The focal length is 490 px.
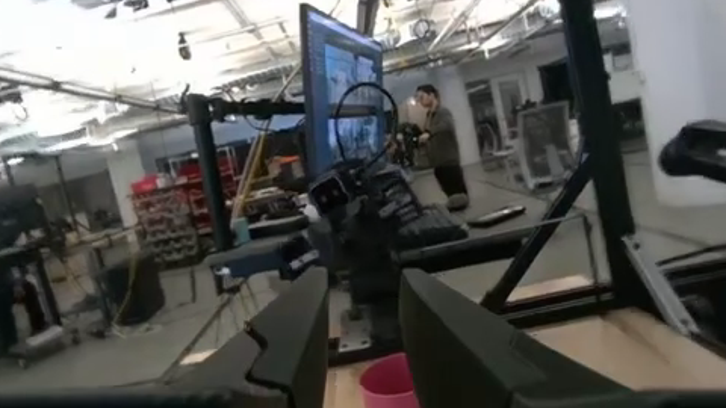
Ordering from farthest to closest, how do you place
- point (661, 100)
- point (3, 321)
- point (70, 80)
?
point (70, 80), point (3, 321), point (661, 100)

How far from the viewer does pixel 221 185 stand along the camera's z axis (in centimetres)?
120.9

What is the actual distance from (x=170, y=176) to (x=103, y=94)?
1109mm

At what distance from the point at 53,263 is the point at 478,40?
4.912 metres

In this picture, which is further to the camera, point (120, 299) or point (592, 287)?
point (120, 299)

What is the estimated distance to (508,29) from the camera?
5.357 meters

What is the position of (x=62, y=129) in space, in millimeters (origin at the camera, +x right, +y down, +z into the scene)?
(-3227, -805, 4964)

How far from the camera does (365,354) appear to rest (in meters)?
0.777

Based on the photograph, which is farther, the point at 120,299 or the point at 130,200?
the point at 130,200

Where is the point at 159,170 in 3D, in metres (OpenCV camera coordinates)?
(-2.279, -0.380, 5.286)

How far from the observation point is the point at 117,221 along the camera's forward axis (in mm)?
5126

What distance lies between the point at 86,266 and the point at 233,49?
107.75 inches

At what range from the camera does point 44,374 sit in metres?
3.541

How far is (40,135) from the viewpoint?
16.049ft

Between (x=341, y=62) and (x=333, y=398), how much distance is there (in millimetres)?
846

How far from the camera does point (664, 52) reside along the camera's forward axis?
130.89 inches

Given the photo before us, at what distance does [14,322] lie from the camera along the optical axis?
4.162 metres

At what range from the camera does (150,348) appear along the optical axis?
143.59 inches

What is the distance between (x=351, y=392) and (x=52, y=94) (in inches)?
216.05

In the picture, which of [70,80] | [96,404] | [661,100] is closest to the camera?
[96,404]

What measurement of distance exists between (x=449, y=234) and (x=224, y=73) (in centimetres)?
472.7

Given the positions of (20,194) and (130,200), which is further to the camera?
(130,200)

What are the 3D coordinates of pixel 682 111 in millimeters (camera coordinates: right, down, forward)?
(2060, -603, 3334)
